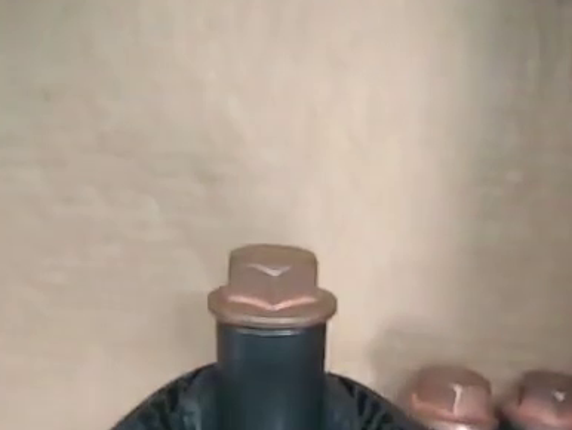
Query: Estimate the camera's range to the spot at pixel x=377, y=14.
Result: 5.8 inches
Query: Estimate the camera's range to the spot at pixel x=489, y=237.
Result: 5.5 inches
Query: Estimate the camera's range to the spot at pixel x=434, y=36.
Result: 5.7 inches
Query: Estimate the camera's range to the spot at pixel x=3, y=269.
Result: 6.4 inches
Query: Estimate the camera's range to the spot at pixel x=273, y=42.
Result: 5.9 inches
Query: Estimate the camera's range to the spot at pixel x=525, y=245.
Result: 5.5 inches
